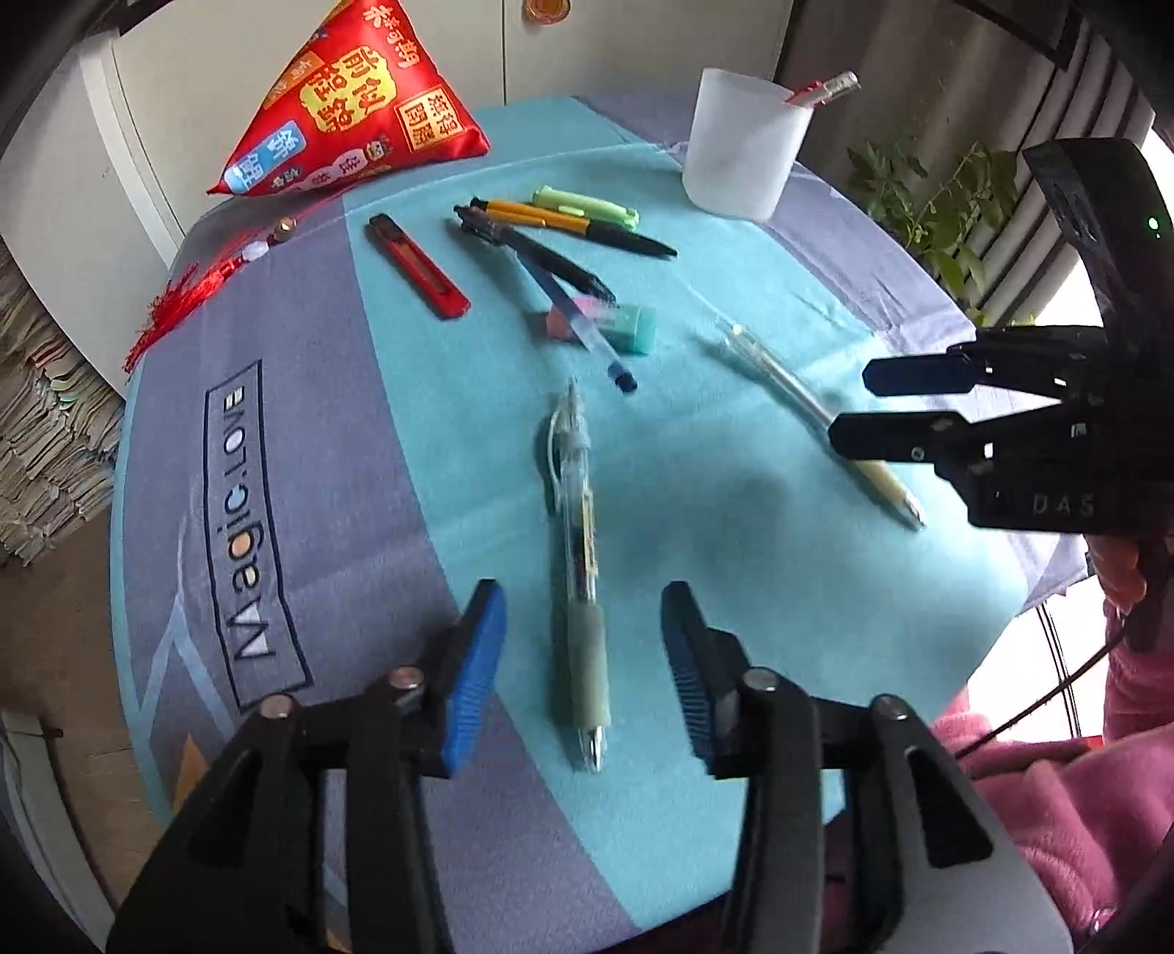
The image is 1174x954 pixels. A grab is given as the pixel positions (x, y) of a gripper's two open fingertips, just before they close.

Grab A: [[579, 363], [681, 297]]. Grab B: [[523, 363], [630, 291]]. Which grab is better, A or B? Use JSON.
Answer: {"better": "B", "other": "off_balance"}

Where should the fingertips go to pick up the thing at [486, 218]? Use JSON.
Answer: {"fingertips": [[492, 296], [600, 266]]}

